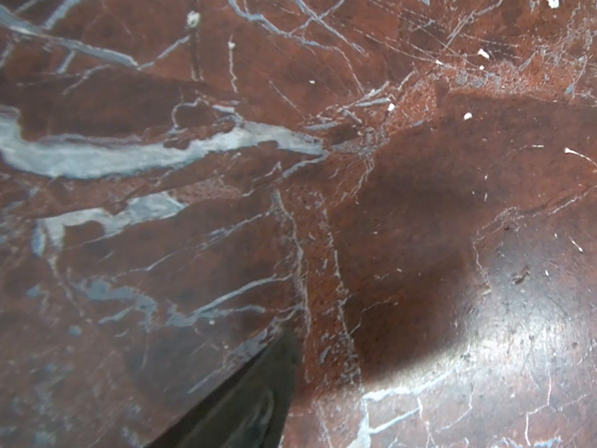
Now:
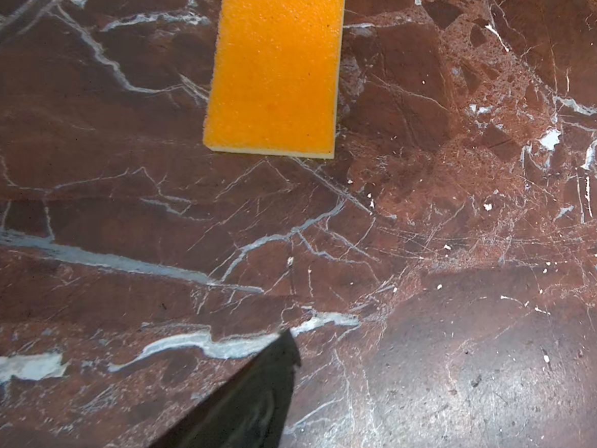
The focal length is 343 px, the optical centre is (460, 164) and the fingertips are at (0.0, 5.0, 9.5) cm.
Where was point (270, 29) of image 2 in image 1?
out of view
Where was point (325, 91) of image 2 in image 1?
out of view
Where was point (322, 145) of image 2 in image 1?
out of view
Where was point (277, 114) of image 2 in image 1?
out of view
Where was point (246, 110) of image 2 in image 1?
out of view
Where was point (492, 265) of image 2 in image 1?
[554, 97]
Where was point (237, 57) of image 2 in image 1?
out of view
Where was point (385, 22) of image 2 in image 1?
out of view
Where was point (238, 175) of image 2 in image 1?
out of view
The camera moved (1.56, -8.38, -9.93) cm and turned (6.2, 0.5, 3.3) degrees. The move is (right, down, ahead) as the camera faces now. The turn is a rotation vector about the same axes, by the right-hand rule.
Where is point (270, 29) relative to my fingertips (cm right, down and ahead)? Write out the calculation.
Same point in image 1: out of view, so can't triangulate
Depth ≈ 21.3 cm
Right of the camera ≈ -11.8 cm
Down from the camera ≈ -7.9 cm
Offset = (right, down, depth) - fingertips = (-11.8, -7.9, 21.3) - (0.0, 5.0, 9.5) = (-11.8, -12.9, 11.8) cm
Between the fingers? no
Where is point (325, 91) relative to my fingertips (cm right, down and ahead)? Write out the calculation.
Same point in image 1: out of view, so can't triangulate
Depth ≈ 21.9 cm
Right of the camera ≈ -8.6 cm
Down from the camera ≈ -4.4 cm
Offset = (right, down, depth) - fingertips = (-8.6, -4.4, 21.9) - (0.0, 5.0, 9.5) = (-8.6, -9.4, 12.4) cm
Between the fingers? no
